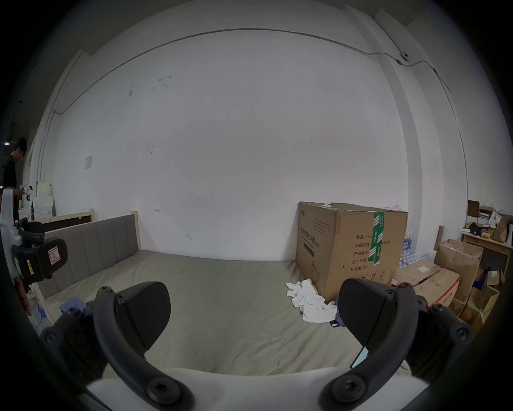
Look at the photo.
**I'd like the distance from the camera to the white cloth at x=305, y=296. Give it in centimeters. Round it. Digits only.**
66

